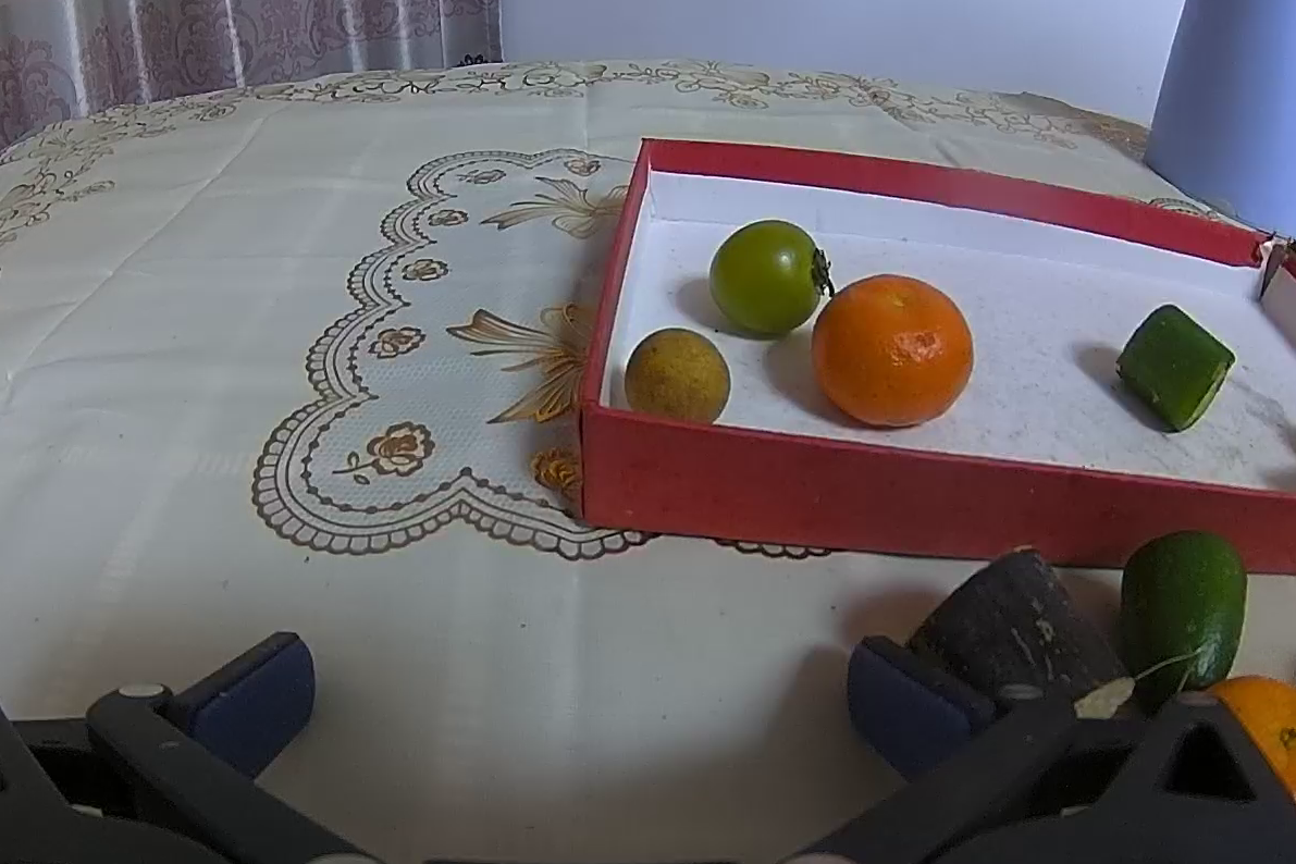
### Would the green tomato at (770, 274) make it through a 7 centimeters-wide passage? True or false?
true

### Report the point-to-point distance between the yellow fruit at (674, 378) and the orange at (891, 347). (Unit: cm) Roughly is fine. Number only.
6

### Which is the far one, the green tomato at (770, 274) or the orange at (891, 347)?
green tomato

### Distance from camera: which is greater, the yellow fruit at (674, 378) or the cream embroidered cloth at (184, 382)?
cream embroidered cloth

